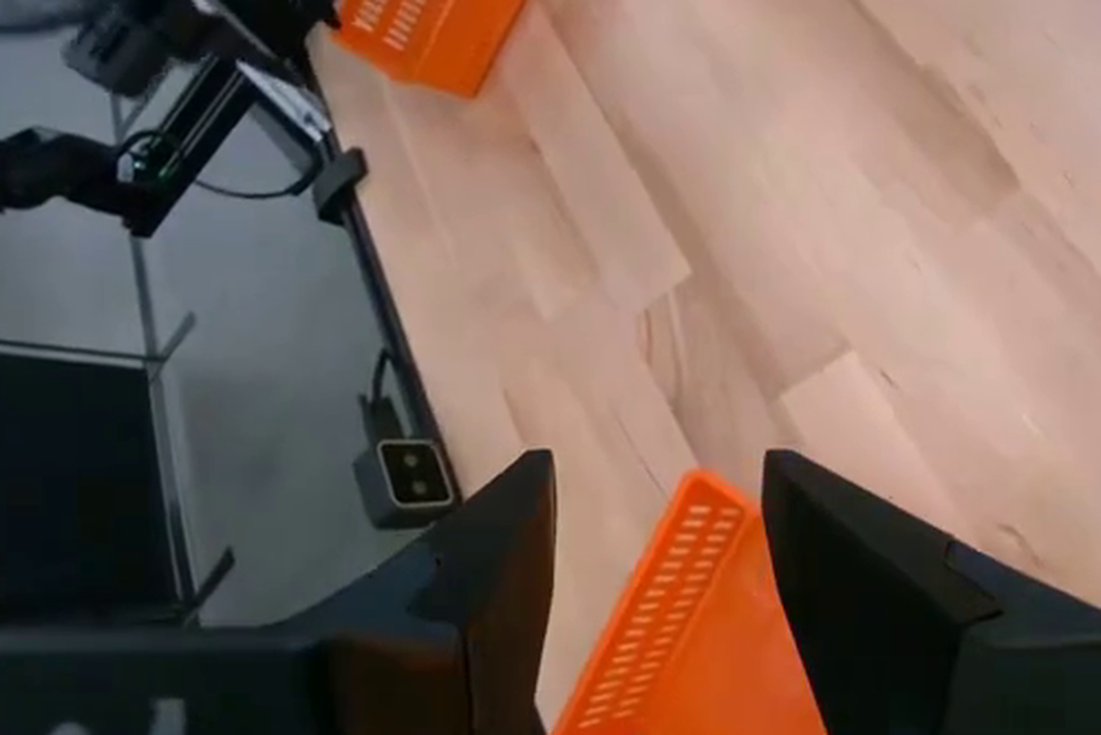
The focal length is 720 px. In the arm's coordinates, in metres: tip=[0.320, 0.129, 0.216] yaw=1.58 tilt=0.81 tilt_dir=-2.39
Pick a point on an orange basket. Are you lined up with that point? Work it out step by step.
Orange basket: at (691, 678)
Going straight down, the gripper lands at: (950, 489)
Gap right in the picture ≈ -0.121 m
Gap up in the picture ≈ -0.089 m
Picture right, in the arm's axes = (cos(yaw), sin(yaw)) = (cos(1.58), sin(1.58)) = (-0.009, 1.000)
Picture up, in the arm's axes = (-sin(yaw), cos(yaw)) = (-1.000, -0.009)
Move = gap right · picture right + gap up · picture up = -0.121 · (-0.009, 1.000) + (-0.089) · (-1.000, -0.009) = (0.090, -0.120) m
Goal = tip + move = (0.320, 0.129) + (0.090, -0.120) = (0.410, 0.009) m
Distance to move = √(0.090² + (-0.120)²) = 0.150 m
Lined up (within 0.02 m)? 0.150 ≥ 0.02, so no
